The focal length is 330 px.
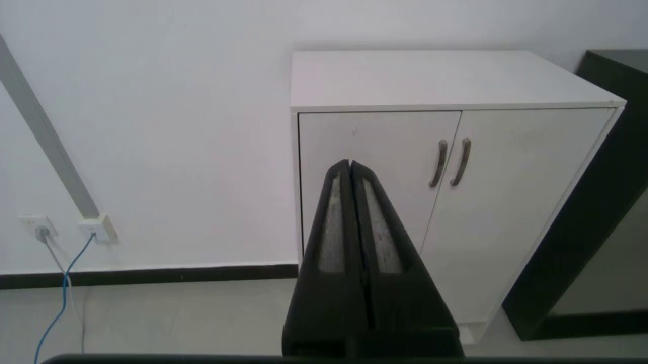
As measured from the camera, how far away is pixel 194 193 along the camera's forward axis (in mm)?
1007

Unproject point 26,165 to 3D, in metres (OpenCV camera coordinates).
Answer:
(-0.815, -0.060, 0.910)

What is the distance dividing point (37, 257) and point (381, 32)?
1318mm

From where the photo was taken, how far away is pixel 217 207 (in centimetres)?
104.8

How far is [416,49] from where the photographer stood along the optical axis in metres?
0.786

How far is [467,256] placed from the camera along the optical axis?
0.807 meters

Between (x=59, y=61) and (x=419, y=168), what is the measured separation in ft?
2.717

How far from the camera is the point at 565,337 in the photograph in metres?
1.148

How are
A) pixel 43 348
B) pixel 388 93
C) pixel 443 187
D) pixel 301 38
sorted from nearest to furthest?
pixel 388 93
pixel 443 187
pixel 301 38
pixel 43 348

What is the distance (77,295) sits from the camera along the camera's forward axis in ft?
3.943

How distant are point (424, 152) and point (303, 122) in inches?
8.98

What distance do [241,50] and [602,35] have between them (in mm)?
872

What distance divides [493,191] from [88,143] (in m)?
0.999

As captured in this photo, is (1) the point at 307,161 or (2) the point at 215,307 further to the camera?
(2) the point at 215,307

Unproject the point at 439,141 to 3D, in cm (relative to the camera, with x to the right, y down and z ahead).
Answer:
(20.6, -8.1, 58.5)

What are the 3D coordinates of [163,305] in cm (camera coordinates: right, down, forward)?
(-56.8, 42.5, 118.2)

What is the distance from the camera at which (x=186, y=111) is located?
84.4 cm

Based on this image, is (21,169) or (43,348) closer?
(21,169)

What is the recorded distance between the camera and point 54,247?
110.9 centimetres

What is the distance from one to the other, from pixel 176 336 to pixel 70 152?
26.14 inches

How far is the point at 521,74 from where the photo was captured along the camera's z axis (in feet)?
2.151

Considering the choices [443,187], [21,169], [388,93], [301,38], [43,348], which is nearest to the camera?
[388,93]

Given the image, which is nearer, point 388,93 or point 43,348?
point 388,93
